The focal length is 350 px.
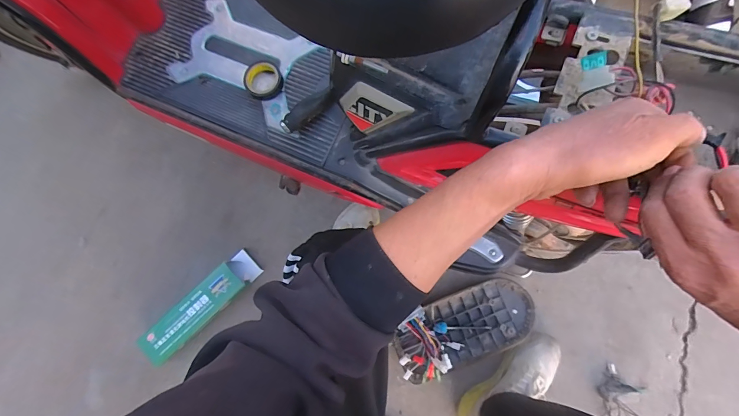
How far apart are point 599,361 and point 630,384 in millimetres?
79

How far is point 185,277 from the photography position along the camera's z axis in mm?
895

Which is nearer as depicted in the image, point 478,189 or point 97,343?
point 478,189

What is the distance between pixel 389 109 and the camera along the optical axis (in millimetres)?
390

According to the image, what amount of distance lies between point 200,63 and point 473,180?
55.9 cm

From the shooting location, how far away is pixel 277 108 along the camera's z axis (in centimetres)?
57.5

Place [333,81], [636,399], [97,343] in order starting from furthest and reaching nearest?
1. [97,343]
2. [636,399]
3. [333,81]

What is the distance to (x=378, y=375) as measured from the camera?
1.388 ft

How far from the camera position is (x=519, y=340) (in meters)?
0.765

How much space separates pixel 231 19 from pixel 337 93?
0.307m

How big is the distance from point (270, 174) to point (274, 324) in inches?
25.91

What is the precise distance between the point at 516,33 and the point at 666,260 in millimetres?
181

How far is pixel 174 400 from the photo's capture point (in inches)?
8.91

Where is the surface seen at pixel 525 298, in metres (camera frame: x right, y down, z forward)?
(0.343, 0.200, 0.772)

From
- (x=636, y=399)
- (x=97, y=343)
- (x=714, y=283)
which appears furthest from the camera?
(x=97, y=343)

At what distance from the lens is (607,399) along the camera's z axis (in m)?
0.760

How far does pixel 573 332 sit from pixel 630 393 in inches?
5.96

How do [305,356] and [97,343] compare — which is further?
[97,343]

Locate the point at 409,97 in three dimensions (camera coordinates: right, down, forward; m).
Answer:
(0.042, -0.117, 0.369)

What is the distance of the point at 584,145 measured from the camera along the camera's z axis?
0.734 ft

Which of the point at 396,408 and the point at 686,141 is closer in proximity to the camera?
the point at 686,141

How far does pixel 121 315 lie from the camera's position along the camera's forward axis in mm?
851

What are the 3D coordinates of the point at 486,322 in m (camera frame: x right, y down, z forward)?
(0.261, 0.256, 0.780)
